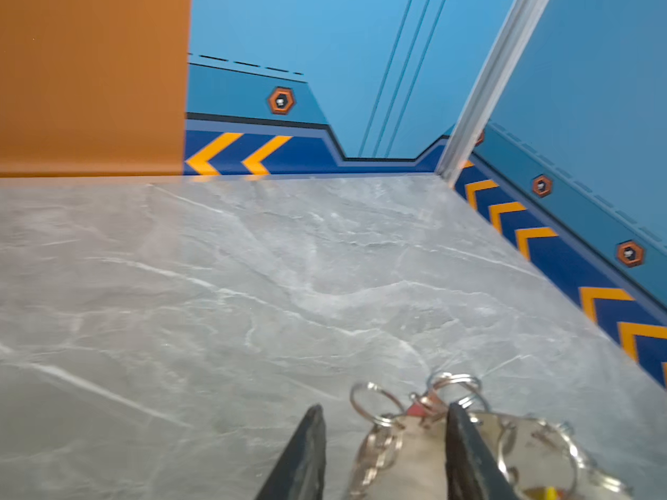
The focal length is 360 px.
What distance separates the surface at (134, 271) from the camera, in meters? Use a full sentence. In this image, the depth of the surface at (134, 271) is roughly 0.412 m.
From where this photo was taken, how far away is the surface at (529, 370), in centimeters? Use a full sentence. Along the camera's viewing axis, the surface at (529, 370) is 45.2 cm out.
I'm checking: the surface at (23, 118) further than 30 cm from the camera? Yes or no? yes
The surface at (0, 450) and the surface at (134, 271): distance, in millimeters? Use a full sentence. Taking depth into account, the surface at (0, 450) and the surface at (134, 271) are 166 mm apart.
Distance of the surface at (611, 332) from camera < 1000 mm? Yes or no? yes
